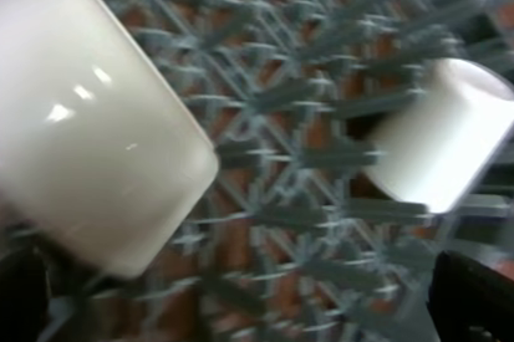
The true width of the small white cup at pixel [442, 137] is 5.7 cm.
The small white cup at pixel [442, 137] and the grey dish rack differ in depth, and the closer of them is the small white cup.
